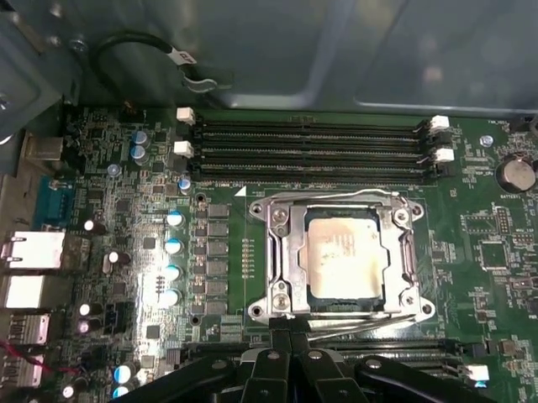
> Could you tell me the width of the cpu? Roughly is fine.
5 centimeters
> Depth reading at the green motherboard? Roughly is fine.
19 centimeters
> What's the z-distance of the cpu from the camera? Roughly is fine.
18 centimeters
